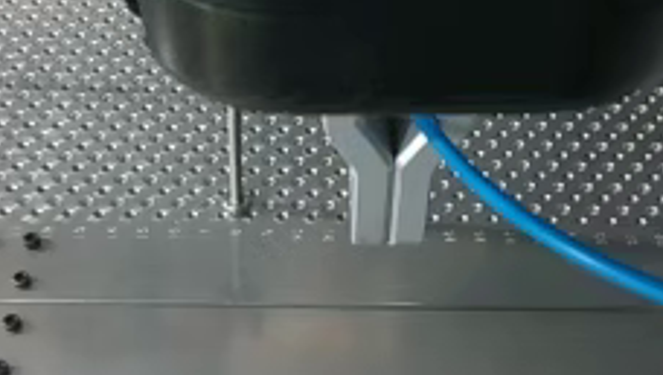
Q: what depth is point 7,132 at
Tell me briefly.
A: Approximately 61.9 centimetres.
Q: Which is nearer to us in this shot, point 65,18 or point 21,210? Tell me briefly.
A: Point 21,210 is closest.
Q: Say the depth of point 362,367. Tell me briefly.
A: 51.3 centimetres or so.
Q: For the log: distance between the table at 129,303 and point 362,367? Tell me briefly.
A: About 14.5 centimetres, straight-line.
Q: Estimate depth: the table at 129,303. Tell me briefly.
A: The table at 129,303 sits about 53.2 centimetres away.
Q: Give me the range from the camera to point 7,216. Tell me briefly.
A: 56.9 centimetres from the camera.
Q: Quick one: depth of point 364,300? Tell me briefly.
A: Roughly 54.4 centimetres.
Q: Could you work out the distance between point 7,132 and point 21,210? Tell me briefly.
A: It comes to 7.5 centimetres.
